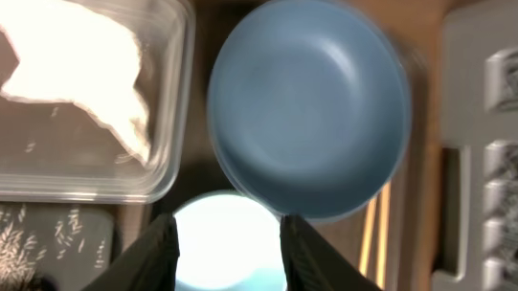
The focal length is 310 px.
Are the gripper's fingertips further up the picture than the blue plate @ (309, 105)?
No.
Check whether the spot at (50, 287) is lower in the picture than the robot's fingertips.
Yes.
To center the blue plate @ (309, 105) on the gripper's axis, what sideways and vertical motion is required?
Right 8cm, then down 6cm.
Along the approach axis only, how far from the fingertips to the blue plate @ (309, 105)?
About 23cm.
